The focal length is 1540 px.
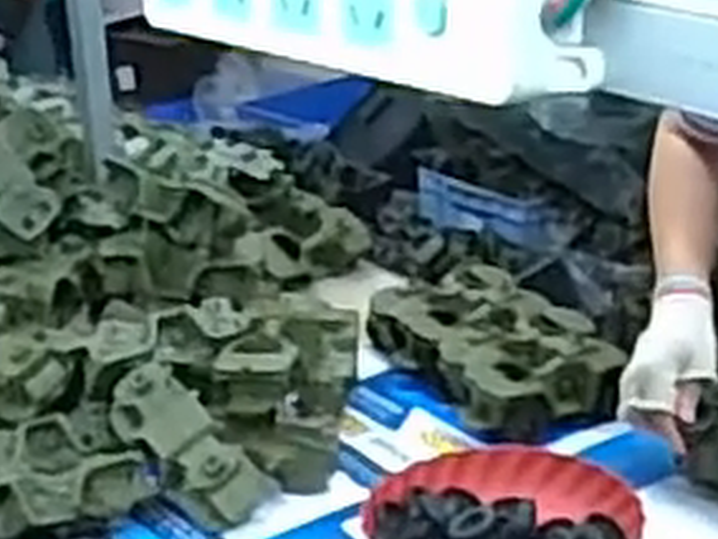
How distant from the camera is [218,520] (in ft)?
4.709

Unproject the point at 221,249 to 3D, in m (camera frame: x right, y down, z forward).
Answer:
(-0.147, -0.022, 1.635)

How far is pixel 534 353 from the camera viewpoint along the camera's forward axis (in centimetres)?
166.7

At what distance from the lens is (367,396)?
5.593 feet

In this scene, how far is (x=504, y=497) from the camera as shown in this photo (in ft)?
4.711

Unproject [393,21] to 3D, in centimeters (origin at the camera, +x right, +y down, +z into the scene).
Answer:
(1.1, -7.8, 48.6)

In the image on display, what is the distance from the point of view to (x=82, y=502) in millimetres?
1457

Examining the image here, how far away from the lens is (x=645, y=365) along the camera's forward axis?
4.869 feet

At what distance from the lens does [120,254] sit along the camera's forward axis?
1682mm

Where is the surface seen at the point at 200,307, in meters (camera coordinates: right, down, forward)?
(-0.164, 0.039, 1.594)

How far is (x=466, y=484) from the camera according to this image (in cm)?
146.7

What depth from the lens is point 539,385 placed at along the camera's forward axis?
1614 mm

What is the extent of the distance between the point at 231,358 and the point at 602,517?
0.405 m
